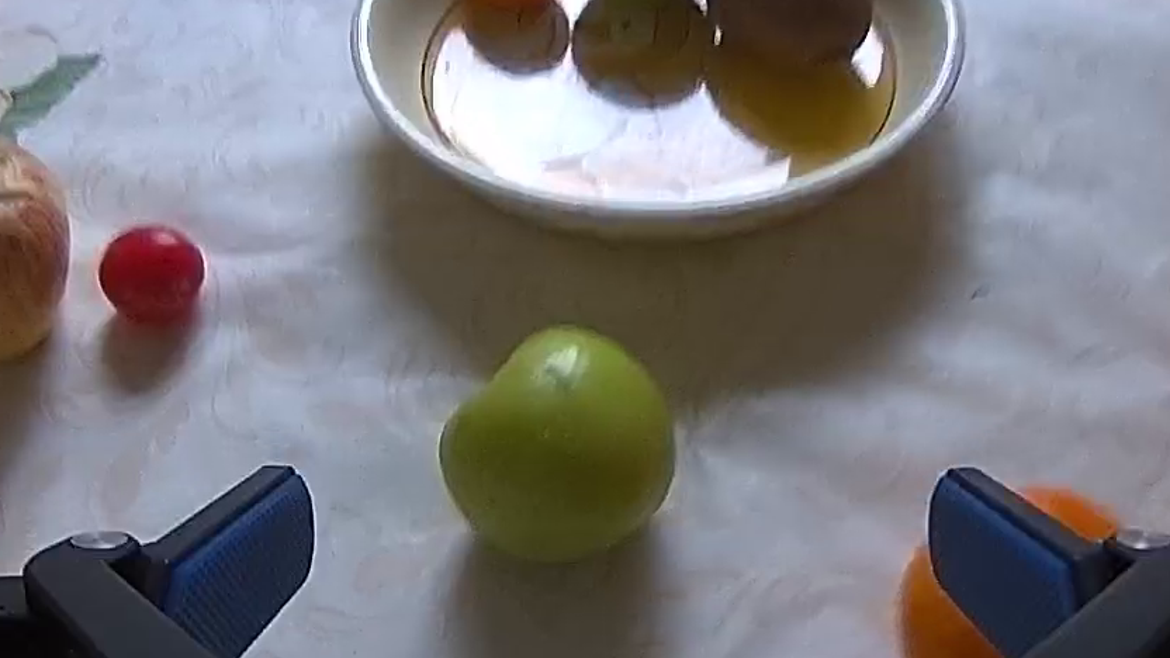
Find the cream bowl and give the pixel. <931, 71>
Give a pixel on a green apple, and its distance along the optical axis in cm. <558, 443>, 21 cm
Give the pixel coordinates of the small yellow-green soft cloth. Not in view
